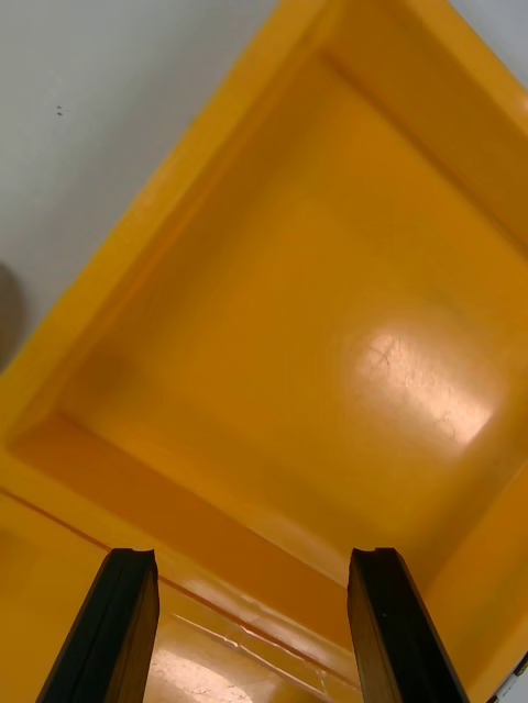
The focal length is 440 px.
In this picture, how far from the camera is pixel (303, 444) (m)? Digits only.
0.294
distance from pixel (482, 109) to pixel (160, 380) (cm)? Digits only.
23.3
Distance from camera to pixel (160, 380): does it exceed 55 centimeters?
nope
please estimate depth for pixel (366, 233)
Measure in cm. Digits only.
28.0
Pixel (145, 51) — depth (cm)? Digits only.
24.2
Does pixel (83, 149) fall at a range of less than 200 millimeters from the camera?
nope
